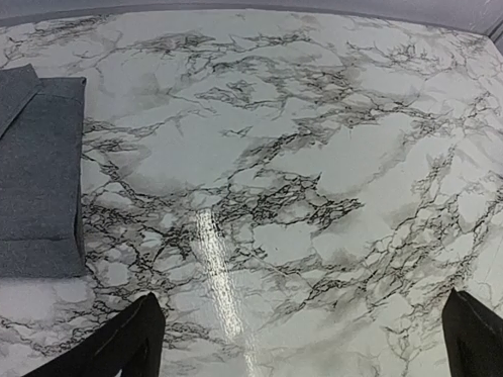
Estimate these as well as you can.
| sideways offset of the grey shirt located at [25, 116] from fingertips (centimetres; count right as positive) | -26.8 |
| the grey shirt depth along approach from the jaw tips (centimetres) | 18.0 |
